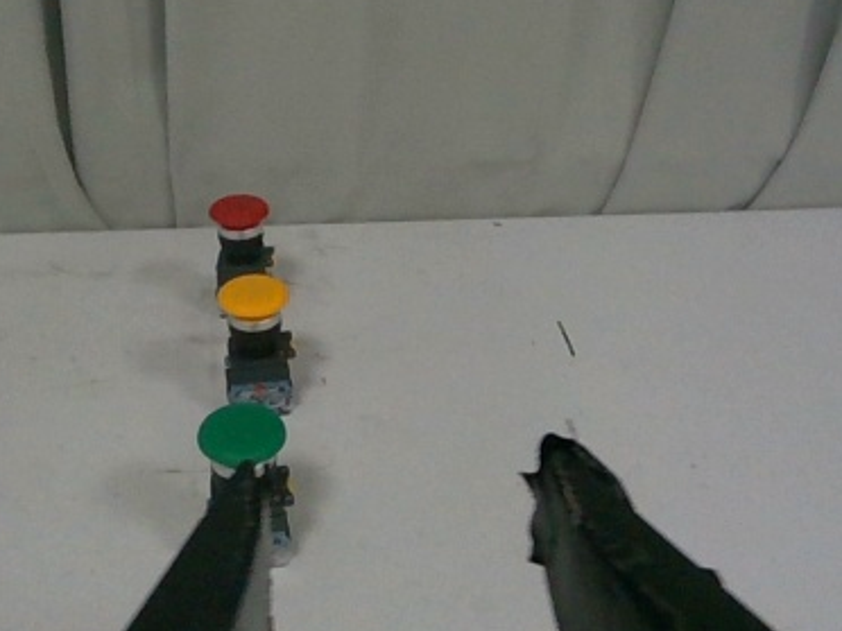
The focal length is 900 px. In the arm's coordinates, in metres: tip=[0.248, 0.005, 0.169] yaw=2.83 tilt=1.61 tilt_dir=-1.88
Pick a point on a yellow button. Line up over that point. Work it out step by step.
Yellow button: at (256, 331)
Spot straight below the gripper: below the picture
Offset right in the picture ≈ -0.032 m
Offset up in the picture ≈ 0.329 m
Picture right, in the arm's axes = (cos(yaw), sin(yaw)) = (cos(2.83), sin(2.83)) = (-0.952, 0.307)
Picture up, in the arm's axes = (-sin(yaw), cos(yaw)) = (-0.307, -0.952)
Move = offset right × picture right + offset up × picture up = -0.032 × (-0.952, 0.307) + 0.329 × (-0.307, -0.952) = (-0.071, -0.323) m
Goal = tip + move = (0.248, 0.005) + (-0.071, -0.323) = (0.177, -0.318) m
Length of the move = √((-0.071)² + (-0.323)²) = 0.331 m
Lined up already (within 0.02 m)? 0.331 ≥ 0.02, so no
